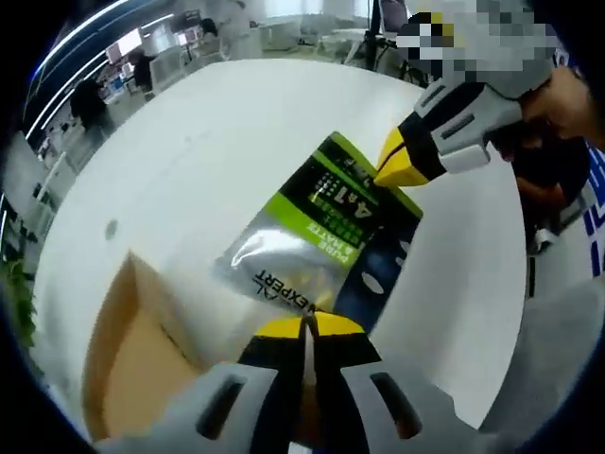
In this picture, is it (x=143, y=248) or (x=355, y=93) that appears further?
(x=355, y=93)

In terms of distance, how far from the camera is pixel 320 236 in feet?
0.51

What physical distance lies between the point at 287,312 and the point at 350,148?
0.495 ft

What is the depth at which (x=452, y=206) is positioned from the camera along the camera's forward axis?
0.669ft

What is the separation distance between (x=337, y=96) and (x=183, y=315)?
1.409 feet

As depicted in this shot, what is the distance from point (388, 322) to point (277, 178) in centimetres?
19.3

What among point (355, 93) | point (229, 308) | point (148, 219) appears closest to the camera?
point (229, 308)

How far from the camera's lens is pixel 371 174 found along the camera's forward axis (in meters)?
0.17

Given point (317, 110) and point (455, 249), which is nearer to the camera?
point (455, 249)

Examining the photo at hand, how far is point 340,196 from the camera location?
0.530ft

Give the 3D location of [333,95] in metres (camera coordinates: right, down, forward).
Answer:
(0.047, -0.261, 0.337)

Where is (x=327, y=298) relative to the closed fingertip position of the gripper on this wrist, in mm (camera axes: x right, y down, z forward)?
(17, 7, 27)

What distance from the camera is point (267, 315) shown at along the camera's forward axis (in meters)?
0.16

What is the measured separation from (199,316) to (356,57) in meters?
2.23

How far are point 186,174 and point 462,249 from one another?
373 mm

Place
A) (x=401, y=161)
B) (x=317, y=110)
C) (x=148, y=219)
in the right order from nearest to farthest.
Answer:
(x=401, y=161)
(x=148, y=219)
(x=317, y=110)

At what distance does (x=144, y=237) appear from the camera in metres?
0.20

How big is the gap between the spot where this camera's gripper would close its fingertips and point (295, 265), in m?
0.03

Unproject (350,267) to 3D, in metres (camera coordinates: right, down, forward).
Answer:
(0.033, 0.034, 0.158)

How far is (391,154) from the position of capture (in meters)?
0.14

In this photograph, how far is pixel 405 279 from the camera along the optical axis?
16.7cm

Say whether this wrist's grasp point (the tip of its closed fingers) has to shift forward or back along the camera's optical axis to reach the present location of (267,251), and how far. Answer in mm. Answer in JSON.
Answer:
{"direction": "forward", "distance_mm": 20}

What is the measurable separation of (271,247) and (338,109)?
284 mm

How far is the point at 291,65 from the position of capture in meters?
0.46

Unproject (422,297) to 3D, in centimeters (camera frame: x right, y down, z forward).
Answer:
(10.5, 6.7, 15.8)

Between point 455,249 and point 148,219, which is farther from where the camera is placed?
point 148,219

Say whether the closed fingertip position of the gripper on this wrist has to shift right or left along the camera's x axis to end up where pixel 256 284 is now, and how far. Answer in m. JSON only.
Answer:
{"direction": "left", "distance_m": 0.037}
